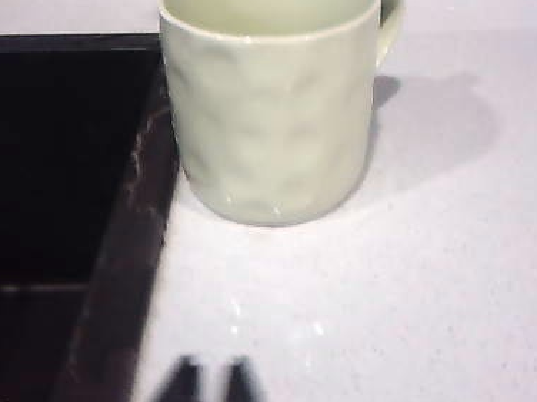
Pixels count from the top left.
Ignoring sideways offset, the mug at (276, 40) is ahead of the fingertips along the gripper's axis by 15 centimetres.
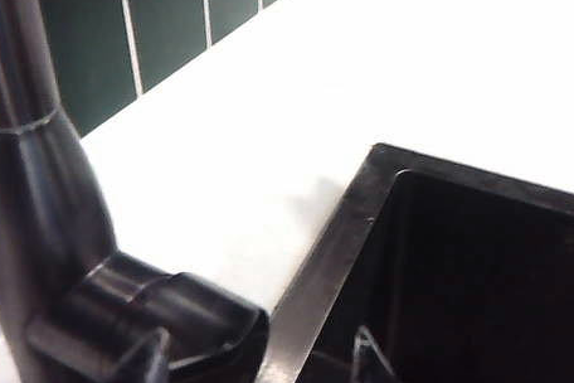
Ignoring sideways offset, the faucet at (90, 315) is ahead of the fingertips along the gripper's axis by 6 centimetres.
